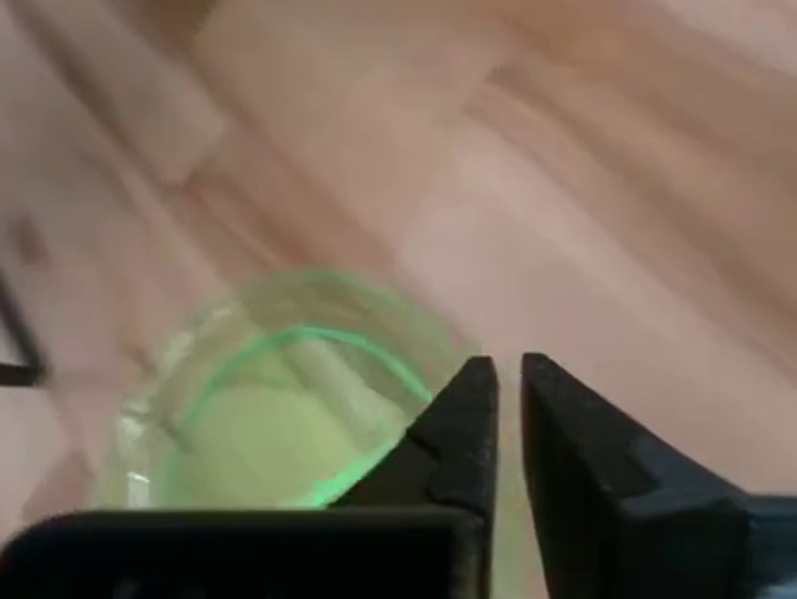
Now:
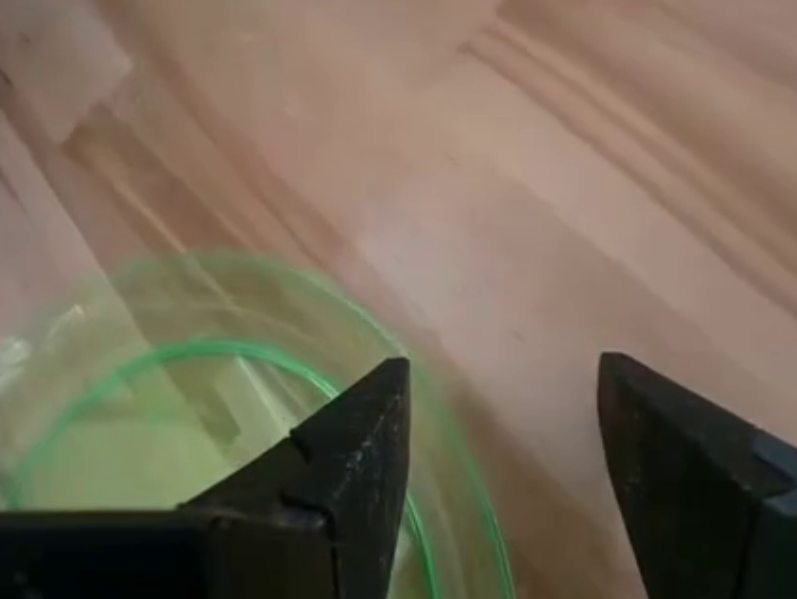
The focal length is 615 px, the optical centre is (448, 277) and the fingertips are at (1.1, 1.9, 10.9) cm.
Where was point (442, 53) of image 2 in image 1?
[449, 109]
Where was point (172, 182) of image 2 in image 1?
[264, 214]
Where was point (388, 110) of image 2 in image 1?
[413, 154]
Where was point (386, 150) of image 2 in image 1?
[413, 185]
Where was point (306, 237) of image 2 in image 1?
[363, 253]
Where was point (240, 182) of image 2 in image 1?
[314, 213]
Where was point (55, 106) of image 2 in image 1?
[169, 155]
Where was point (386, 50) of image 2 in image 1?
[408, 107]
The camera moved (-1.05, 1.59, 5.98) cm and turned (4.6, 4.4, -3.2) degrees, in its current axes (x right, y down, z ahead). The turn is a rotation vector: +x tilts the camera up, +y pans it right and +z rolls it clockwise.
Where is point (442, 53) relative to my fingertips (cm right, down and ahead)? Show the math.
Same point in image 1: (449, 109)
Lens distortion: small
Corrected for the turn = (449, 109) rotated by (-4.6, -4.4, 3.2) degrees = (410, 160)
Disparity in y = 160 − 53 = 107 px
Pixels from centre = 160 − 277 = -117 px
Depth = (focal length × move down − pixels from centre × move ahead) ÷ disparity = (615 × 1.59 − (-117) × 5.98) ÷ 107 = (977.85 − (-699.66)) ÷ 107 = 1677.51 ÷ 107 = 15.7 cm
Right of the camera = (x − centre x) × depth ÷ focal length = (442 − 448) × 15.7 ÷ 615 = -0.2 cm
Down from the camera = (y − centre y) × depth ÷ focal length = (53 − 277) × 15.7 ÷ 615 = -5.7 cm
Offset = (right, down, depth) − fingertips = (-0.2, -5.7, 15.7) − (1.1, 1.9, 10.9) = (-1.3, -7.6, 4.8) cm
Is that point where the fingertips would close? no
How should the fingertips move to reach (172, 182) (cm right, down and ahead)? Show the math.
Same point in image 1: (264, 214)
Lens distortion: small
Corrected for the turn = (264, 214) rotated by (-4.6, -4.4, 3.2) degrees = (215, 251)
Disparity in y = 251 − 182 = 69 px
Pixels from centre = 251 − 277 = -26 px
Depth = (focal length × move down − pixels from centre × move ahead) ÷ disparity = (615 × 1.59 − (-26) × 5.98) ÷ 69 = (977.85 − (-155.48)) ÷ 69 = 1133.33 ÷ 69 = 16.4 cm
Right of the camera = (x − centre x) × depth ÷ focal length = (172 − 448) × 16.4 ÷ 615 = -7.4 cm
Down from the camera = (y − centre y) × depth ÷ focal length = (182 − 277) × 16.4 ÷ 615 = -2.5 cm
Offset = (right, down, depth) − fingertips = (-7.4, -2.5, 16.4) − (1.1, 1.9, 10.9) = (-8.5, -4.4, 5.5) cm
Is that point where the fingertips would close? no
